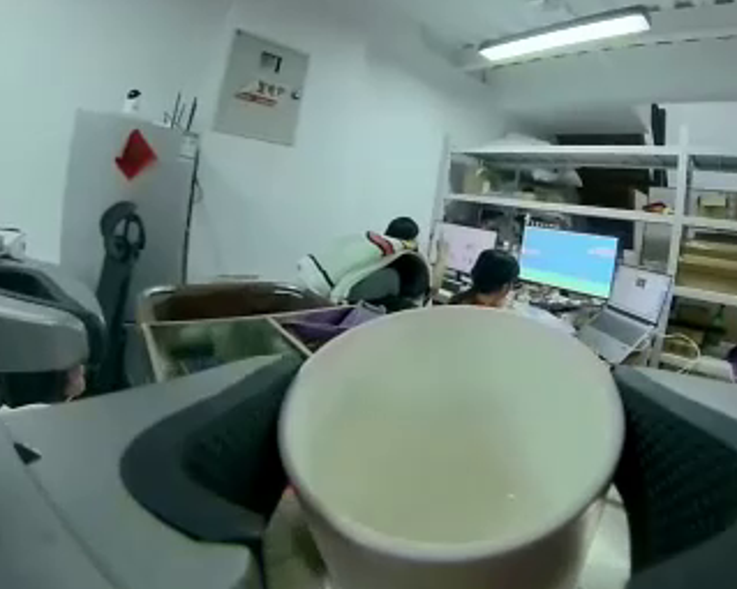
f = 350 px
Checking pixel (218, 352) against pixel (139, 213), the farther from the camera turns out to be pixel (139, 213).
Of pixel (618, 386) and pixel (511, 61), the one sitting further away is pixel (511, 61).
Measured from the camera, pixel (451, 79) is 2.62 m away.
